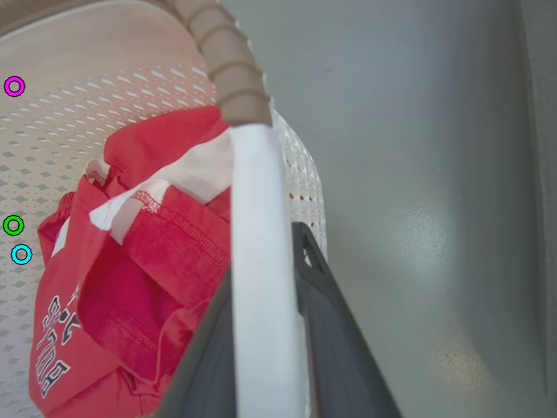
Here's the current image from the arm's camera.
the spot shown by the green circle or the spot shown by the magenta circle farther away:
spot shown by the green circle
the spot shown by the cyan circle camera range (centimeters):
22.5
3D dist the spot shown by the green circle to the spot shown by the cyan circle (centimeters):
2.6
